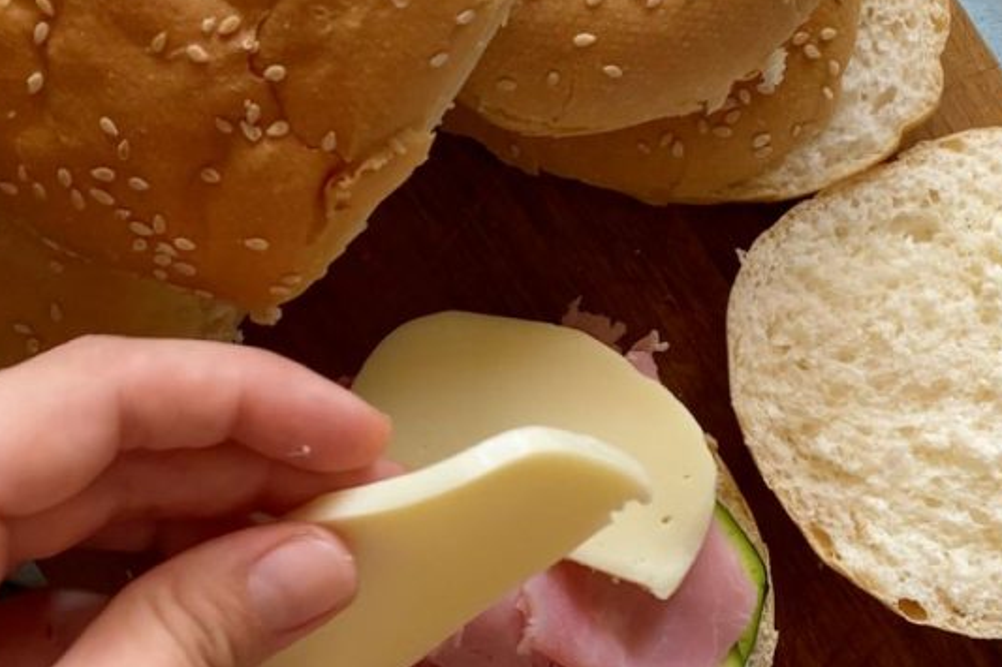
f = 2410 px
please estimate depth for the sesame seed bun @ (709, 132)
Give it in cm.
about 46.3 centimeters

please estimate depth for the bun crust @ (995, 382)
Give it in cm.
about 47.3 centimeters

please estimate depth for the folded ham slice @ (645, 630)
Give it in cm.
about 46.1 centimeters

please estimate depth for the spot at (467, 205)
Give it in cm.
about 48.2 centimeters

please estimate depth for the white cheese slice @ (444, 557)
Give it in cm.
about 39.5 centimeters

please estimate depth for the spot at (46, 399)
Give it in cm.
about 36.9 centimeters

